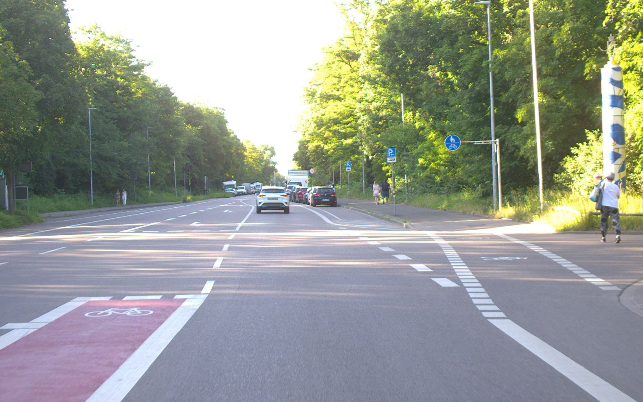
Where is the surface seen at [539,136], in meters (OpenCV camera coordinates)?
(8.49, -2.31, 44.27)

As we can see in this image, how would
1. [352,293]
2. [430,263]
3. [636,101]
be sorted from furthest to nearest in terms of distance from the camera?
1. [636,101]
2. [430,263]
3. [352,293]

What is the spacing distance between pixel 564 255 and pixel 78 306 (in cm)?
1127

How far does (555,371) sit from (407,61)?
4512 centimetres

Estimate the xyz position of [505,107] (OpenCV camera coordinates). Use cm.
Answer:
(753, -361, 4655)

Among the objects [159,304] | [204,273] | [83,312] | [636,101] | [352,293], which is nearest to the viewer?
[83,312]

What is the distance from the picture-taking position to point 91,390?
8.30m

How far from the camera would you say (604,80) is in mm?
45191

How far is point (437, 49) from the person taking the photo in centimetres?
5148

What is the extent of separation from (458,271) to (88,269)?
6491 millimetres

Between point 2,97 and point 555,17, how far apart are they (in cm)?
2132

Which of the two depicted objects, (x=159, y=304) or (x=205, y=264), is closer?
(x=159, y=304)

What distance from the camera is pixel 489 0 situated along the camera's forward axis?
152 ft

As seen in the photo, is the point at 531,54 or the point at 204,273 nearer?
the point at 204,273

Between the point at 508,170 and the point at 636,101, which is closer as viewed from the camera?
the point at 636,101

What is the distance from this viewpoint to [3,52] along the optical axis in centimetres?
4530

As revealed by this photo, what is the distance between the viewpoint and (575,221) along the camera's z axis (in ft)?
110

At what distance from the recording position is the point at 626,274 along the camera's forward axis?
1807cm

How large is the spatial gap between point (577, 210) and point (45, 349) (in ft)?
88.4

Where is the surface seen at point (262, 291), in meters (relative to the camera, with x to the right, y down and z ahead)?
(-0.78, 1.29, 15.80)

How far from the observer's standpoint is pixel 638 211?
32.2 m

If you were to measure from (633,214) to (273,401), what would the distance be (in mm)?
26283

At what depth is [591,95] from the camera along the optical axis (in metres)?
44.0
